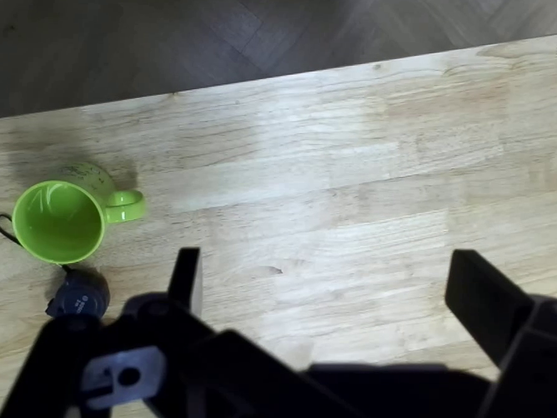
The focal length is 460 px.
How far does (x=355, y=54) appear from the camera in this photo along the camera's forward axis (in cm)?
120.1

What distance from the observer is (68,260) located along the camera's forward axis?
0.443 meters

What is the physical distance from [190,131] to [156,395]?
0.431 meters

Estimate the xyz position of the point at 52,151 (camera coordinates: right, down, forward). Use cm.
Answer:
(-25.3, -6.5, 49.6)

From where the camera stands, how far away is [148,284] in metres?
0.564

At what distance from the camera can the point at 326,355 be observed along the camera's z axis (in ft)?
2.107

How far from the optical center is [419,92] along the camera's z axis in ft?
1.800

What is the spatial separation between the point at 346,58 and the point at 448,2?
11.40 inches

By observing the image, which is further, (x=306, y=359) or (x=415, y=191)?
(x=306, y=359)

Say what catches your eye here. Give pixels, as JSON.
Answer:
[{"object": "black cord", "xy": [4, 233]}]

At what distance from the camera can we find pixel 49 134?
490 millimetres

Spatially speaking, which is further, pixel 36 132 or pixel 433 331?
pixel 433 331

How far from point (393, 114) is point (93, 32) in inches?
33.26

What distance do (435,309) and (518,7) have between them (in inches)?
38.25

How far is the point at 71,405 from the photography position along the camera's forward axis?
8.2cm

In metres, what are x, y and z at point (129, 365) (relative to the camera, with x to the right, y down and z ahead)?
(-0.037, 0.039, 0.110)

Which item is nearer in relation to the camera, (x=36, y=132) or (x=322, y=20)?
(x=36, y=132)

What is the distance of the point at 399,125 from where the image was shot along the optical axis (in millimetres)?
557
